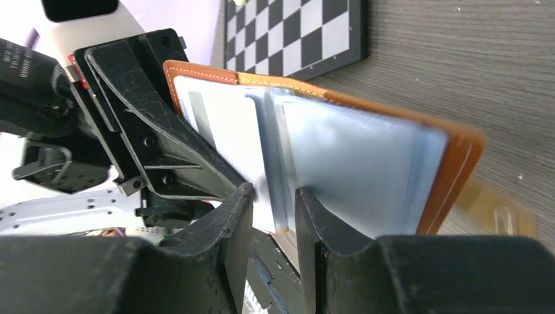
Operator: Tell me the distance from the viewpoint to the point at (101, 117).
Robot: About 18.0 centimeters from the camera.
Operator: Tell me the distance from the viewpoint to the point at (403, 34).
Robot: About 23.4 centimeters from the camera.
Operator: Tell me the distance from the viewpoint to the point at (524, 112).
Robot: About 16.7 centimeters from the camera.
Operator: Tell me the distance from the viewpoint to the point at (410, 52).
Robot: About 22.9 centimeters from the camera.
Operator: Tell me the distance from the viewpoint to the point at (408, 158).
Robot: About 10.1 centimeters from the camera.
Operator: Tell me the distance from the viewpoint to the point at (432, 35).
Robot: About 21.4 centimeters from the camera.
